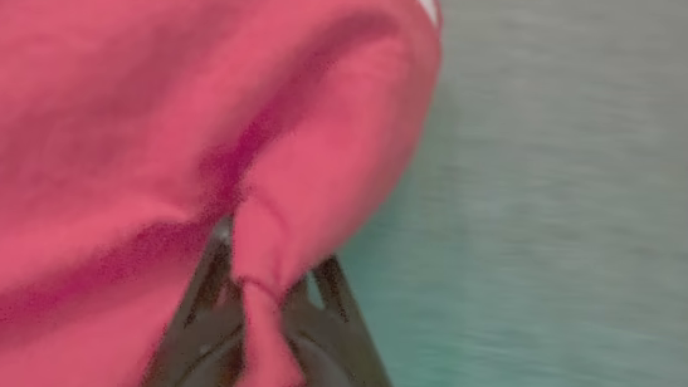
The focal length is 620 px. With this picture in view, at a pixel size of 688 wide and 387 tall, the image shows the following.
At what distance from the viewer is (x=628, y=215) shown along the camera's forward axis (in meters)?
0.156

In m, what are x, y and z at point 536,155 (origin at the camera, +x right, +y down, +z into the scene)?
(0.046, -0.009, 0.158)

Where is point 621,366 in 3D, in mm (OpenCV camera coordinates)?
(58, 37, 140)

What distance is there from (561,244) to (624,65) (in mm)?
59

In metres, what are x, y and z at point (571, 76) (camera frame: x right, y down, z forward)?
(0.059, -0.031, 0.171)

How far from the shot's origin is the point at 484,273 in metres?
0.143

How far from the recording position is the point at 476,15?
0.175 meters

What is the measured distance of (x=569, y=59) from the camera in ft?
0.570

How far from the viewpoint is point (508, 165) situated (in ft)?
0.510

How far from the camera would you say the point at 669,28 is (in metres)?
0.186

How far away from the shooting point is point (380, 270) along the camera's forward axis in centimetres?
13.8

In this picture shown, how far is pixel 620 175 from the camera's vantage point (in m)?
0.160

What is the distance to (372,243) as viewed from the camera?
14.0 centimetres
